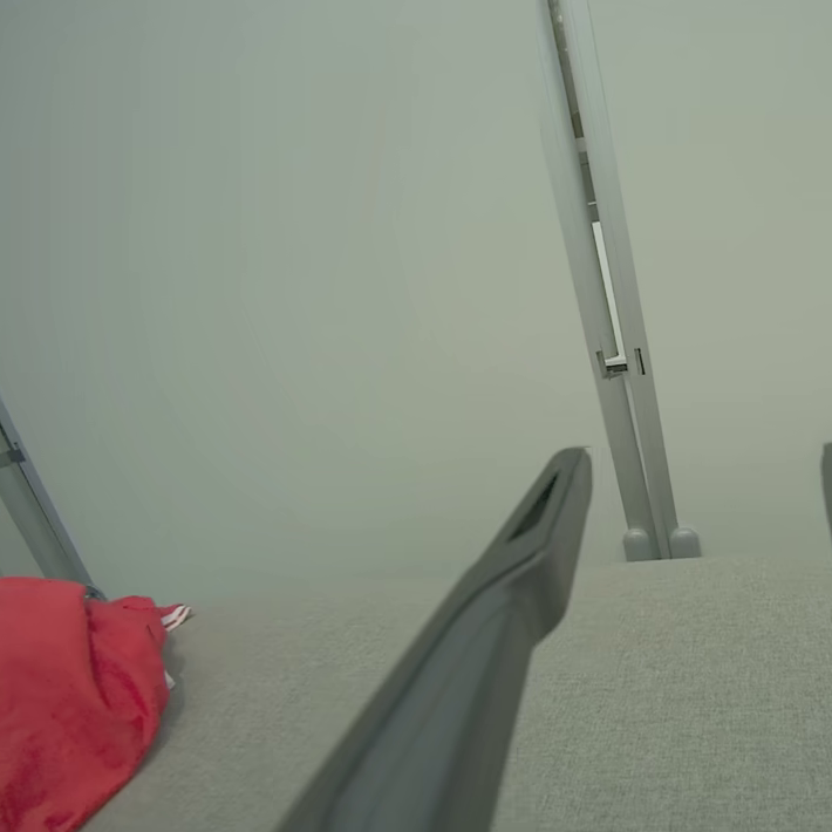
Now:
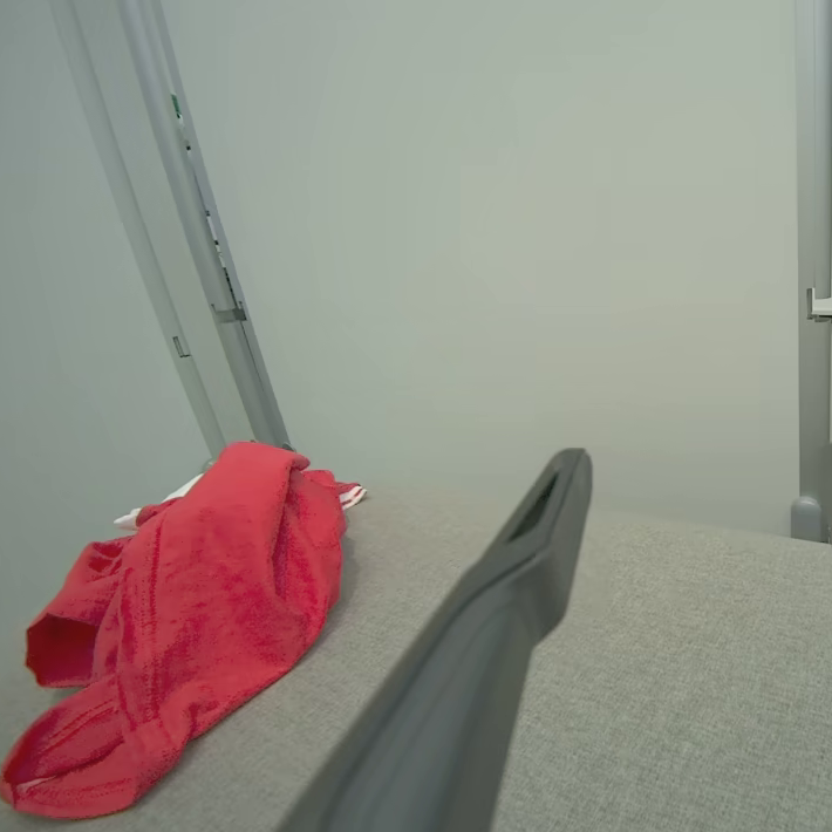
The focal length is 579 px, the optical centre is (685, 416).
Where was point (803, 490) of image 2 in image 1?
[630, 524]
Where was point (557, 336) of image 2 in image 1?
[375, 425]
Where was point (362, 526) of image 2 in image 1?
[191, 641]
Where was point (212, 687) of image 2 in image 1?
[64, 801]
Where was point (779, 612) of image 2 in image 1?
[578, 620]
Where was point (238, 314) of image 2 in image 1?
[14, 456]
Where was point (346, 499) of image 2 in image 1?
[170, 621]
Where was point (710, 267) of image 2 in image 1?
[510, 343]
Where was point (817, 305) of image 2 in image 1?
[609, 361]
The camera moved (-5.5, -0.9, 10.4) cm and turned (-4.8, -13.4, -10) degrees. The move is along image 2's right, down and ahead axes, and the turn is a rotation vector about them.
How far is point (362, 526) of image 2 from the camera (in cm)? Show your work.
In image 1: (191, 641)
Lens distortion: too large to triangulate
Estimated depth ≈ 48.2 cm
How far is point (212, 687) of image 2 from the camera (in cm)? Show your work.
In image 1: (64, 801)
Lens distortion: too large to triangulate
Estimated depth ≈ 29.6 cm
